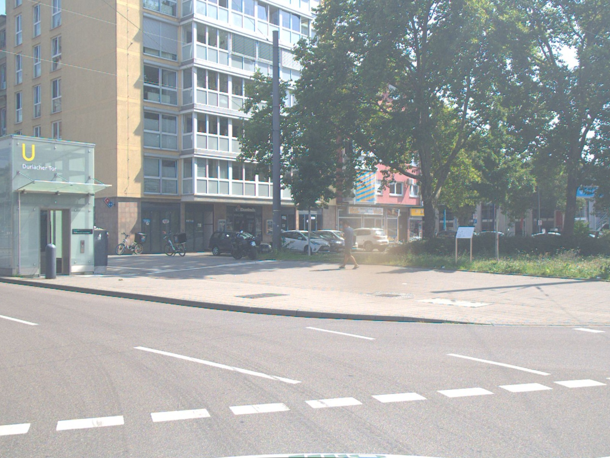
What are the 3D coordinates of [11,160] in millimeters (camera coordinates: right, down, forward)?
(-9165, -2025, 19196)

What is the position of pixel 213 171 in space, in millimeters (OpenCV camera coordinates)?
(-6022, -3640, 40546)

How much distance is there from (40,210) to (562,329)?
16196mm

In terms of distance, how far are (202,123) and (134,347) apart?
32.8 meters

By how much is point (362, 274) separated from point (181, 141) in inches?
927

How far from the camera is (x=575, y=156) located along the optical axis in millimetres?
34890

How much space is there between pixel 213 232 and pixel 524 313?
31949mm

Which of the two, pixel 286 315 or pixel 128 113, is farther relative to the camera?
pixel 128 113

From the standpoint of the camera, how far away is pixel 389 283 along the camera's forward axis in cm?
1698

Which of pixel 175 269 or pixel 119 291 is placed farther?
pixel 175 269

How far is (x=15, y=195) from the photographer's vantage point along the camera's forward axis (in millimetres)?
19257

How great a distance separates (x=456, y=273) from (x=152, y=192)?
2387 cm

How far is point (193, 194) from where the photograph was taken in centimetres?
3873

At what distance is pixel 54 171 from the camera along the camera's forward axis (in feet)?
65.9

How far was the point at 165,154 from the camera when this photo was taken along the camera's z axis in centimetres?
3856

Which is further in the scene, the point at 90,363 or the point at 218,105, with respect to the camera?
the point at 218,105

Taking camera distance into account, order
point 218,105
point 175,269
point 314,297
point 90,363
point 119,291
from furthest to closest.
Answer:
point 218,105 > point 175,269 > point 119,291 > point 314,297 > point 90,363

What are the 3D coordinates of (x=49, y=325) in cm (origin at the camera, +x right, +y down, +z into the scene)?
(-404, 145, 973)

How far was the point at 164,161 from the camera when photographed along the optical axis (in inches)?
1600

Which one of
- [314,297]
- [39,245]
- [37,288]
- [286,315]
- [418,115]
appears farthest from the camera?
[418,115]

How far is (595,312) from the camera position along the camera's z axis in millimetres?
11989

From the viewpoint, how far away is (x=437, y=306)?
12244 millimetres

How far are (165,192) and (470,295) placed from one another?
27700mm
